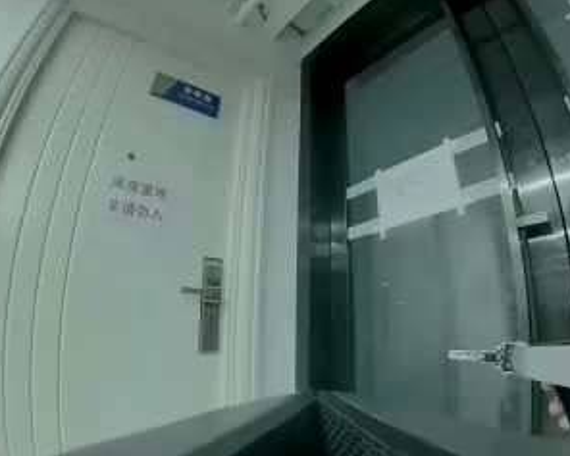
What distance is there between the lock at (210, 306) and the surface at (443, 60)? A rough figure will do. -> 1237 millimeters
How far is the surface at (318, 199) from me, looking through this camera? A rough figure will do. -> 1204 millimeters
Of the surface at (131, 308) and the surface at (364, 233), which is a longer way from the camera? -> The surface at (364, 233)
